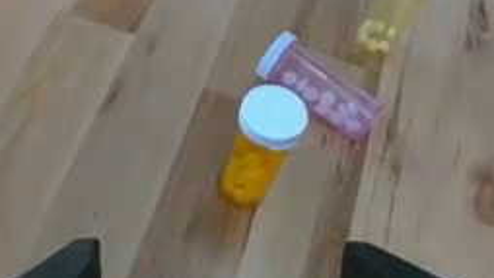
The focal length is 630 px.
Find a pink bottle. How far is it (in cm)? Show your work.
Position in the image: (341, 105)
Endpoints: (268, 50), (375, 122)
Size in pixels = sqrt((375 - 268)**2 + (122 - 50)**2) = 129 px
Actual size ~ 6.5 cm
Distance = focal length * actual size / size in pixels = 630 * 6.5 / 129 = 31.7 cm
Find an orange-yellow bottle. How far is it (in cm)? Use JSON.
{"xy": [273, 107], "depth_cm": 25.1}
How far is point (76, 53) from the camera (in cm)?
33.3
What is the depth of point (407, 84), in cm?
34.9
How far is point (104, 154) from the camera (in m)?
0.303
